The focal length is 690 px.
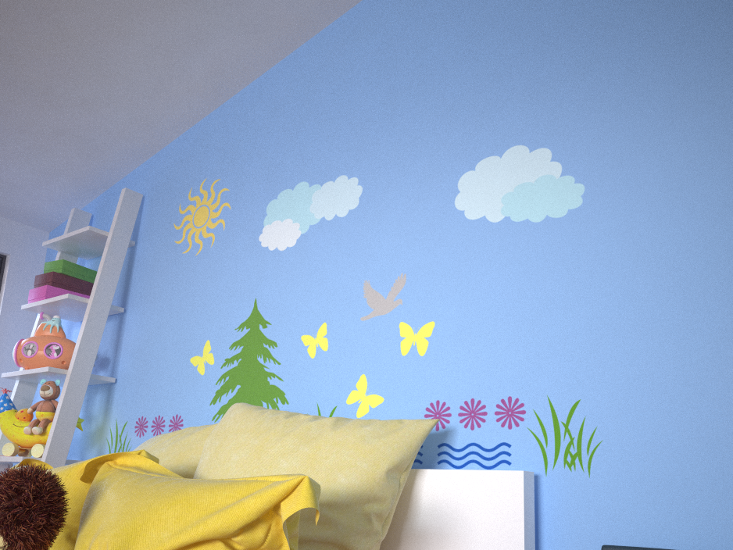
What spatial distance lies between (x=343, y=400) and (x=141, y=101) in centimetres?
138

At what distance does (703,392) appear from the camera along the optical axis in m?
1.32

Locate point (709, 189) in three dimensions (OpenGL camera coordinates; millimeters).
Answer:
(700, 174, -1426)

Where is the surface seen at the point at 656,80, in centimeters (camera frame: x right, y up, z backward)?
(64, 43, -156)

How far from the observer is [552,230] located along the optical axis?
1620mm

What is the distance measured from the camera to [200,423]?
2206 millimetres

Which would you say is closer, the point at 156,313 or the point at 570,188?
the point at 570,188

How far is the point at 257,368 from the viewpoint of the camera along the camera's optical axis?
211 centimetres

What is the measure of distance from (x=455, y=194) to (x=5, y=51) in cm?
151

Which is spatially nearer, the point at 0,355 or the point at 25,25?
the point at 25,25

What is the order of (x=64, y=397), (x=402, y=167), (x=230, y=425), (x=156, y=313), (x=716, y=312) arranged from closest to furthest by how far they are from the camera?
(x=716, y=312) < (x=230, y=425) < (x=402, y=167) < (x=64, y=397) < (x=156, y=313)

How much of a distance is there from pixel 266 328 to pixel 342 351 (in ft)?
1.08

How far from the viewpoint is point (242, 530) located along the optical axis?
1.15 meters

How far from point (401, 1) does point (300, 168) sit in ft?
1.92

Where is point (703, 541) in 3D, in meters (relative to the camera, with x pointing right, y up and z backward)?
(0.63, -0.49, -1.25)

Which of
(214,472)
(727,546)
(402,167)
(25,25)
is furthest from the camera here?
(25,25)

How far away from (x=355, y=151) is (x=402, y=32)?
376mm

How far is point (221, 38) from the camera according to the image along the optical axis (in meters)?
2.32

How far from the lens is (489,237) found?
1.72m

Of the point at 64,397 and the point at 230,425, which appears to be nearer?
the point at 230,425

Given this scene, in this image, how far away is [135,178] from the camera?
112 inches

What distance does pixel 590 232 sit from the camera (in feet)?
5.12

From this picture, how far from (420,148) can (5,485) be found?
1.29 meters
